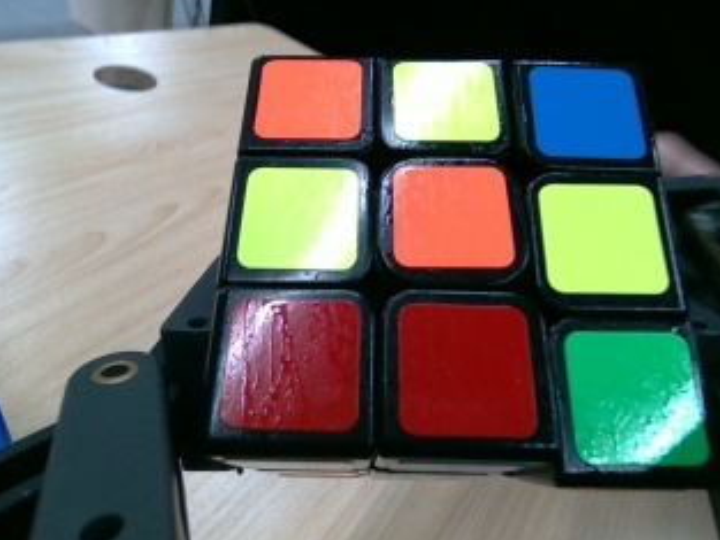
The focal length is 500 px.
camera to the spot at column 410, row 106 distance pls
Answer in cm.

I'd say 8.3 cm.

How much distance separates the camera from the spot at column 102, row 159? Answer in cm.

It's about 33.1 cm away.

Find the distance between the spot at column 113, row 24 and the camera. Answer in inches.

Close to 66.5 in.

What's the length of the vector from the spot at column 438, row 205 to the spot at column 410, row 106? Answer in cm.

~1.9 cm

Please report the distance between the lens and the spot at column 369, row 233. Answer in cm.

The spot at column 369, row 233 sits about 7.6 cm away.

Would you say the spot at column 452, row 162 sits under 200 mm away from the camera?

Yes

